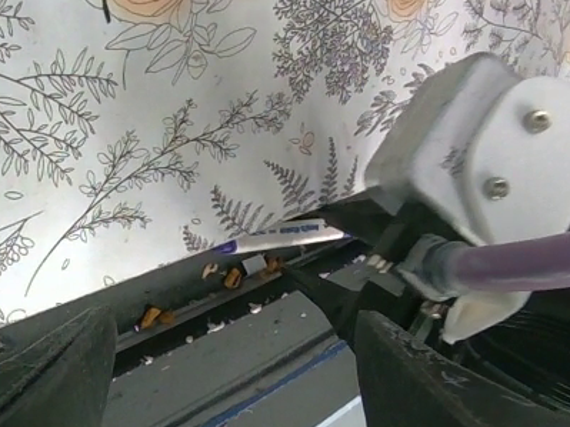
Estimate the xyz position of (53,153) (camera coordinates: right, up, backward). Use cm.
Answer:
(-7.2, 1.8, -18.6)

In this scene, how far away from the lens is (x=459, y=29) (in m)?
0.342

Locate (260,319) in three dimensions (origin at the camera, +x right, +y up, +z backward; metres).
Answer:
(-0.013, -0.053, -0.304)

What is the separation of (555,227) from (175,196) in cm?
13.3

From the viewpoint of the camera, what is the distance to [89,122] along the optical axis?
0.628 ft

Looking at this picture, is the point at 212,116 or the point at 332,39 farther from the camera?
the point at 332,39

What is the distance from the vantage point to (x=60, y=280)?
0.205 meters

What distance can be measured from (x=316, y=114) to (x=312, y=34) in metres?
0.037

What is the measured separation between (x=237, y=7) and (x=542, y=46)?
0.289 m

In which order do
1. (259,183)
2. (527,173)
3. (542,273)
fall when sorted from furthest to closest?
1. (259,183)
2. (527,173)
3. (542,273)

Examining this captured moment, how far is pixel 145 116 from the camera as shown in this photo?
0.207 metres

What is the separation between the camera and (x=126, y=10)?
0.614ft

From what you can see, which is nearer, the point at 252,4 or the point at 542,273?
the point at 542,273

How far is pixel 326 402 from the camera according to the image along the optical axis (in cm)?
38.9

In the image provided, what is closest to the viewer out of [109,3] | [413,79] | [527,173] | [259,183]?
[527,173]

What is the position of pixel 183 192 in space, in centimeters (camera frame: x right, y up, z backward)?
(-3.9, 0.8, -23.3)

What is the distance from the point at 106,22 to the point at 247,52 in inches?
2.44

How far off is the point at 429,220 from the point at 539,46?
1.091 ft

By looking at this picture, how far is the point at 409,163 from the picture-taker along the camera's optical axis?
0.147 m

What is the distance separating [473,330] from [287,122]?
0.120 metres

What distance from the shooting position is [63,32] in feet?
0.572

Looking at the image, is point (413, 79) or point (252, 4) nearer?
point (252, 4)

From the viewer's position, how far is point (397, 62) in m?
0.310
